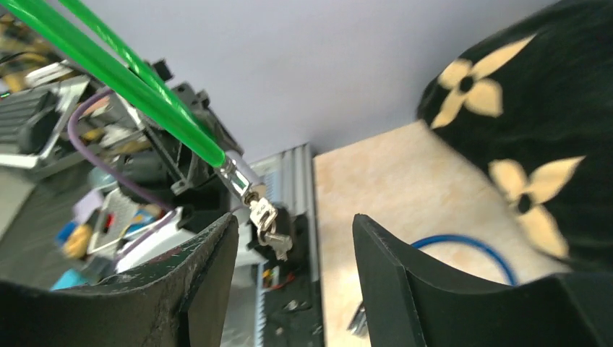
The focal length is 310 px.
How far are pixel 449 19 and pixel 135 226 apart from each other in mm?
868

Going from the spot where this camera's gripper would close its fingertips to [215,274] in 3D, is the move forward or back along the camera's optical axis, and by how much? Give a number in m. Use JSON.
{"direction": "back", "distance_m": 0.043}

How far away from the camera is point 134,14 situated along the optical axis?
1.808 ft

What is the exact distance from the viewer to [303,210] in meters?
0.69

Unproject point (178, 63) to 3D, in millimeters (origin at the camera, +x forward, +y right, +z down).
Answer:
(626, -258, -225)

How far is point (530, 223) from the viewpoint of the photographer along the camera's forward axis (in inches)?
15.76

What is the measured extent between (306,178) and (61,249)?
8.609 feet

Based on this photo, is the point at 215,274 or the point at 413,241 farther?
the point at 413,241

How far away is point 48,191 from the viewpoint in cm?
318.2

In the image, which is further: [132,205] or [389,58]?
[132,205]

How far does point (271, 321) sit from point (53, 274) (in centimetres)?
251.3

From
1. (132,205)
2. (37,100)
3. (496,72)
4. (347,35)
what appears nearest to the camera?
(496,72)

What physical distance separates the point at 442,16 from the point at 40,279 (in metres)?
3.03

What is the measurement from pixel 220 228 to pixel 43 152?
0.63 metres

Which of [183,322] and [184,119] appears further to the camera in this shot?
[184,119]

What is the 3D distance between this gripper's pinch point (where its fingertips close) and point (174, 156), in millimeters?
196

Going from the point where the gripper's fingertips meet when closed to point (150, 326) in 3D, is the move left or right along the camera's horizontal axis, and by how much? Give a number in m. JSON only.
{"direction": "left", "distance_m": 0.027}

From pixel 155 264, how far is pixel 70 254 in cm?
250.4

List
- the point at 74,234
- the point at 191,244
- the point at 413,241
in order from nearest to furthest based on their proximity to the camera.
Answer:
1. the point at 191,244
2. the point at 413,241
3. the point at 74,234

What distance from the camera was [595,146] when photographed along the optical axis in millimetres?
331

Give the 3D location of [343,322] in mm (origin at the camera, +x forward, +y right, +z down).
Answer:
(520, 62, 246)

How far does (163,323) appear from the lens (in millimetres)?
67

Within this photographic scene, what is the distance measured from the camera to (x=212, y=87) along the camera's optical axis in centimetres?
67.0

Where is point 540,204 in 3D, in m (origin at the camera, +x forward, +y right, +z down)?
(0.390, 0.295, 0.036)

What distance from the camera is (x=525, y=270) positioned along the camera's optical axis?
0.45m

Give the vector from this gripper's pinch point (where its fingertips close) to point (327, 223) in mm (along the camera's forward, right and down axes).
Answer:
(498, 46, 79)

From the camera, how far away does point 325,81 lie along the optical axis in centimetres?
66.8
